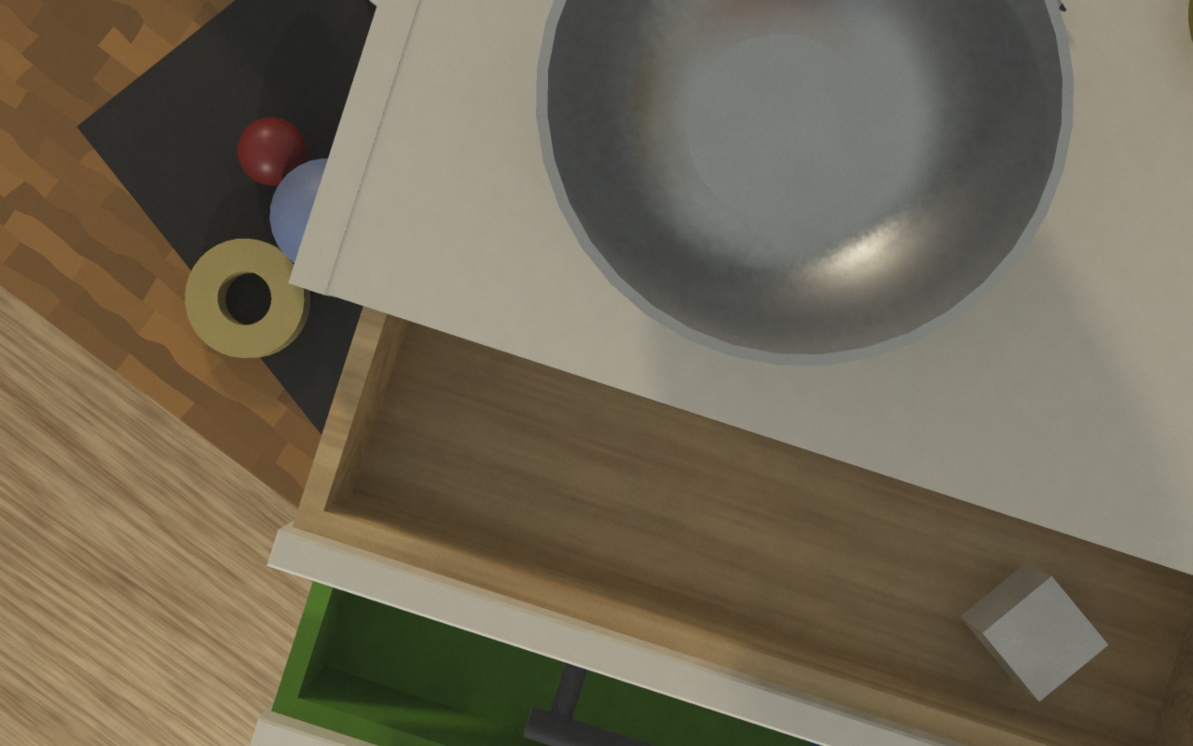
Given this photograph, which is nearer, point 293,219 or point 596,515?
point 596,515

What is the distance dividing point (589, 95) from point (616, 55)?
0.016 m

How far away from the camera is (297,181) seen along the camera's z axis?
0.820 m

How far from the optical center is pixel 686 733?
0.612 metres

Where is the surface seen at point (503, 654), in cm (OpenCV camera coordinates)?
(-3.9, 11.8, 61.2)

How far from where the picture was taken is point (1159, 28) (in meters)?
0.440

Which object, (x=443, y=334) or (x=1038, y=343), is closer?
(x=1038, y=343)

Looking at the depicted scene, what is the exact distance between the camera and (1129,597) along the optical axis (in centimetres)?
52.6

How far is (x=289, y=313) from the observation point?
861 millimetres

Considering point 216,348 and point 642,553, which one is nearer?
point 642,553

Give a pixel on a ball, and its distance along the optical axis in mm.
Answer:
(270, 150), 839 mm

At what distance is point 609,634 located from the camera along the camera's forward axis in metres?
0.461

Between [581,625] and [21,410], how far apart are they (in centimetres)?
124.2

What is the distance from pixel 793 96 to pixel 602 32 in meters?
0.064

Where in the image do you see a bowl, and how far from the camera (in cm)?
(804,160), 43.7 cm

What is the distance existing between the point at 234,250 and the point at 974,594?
1.667 ft

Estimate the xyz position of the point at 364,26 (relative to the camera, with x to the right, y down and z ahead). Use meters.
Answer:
(-0.140, -0.209, 0.878)

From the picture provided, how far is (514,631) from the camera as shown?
0.457 m

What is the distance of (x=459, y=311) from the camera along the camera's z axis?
1.449ft
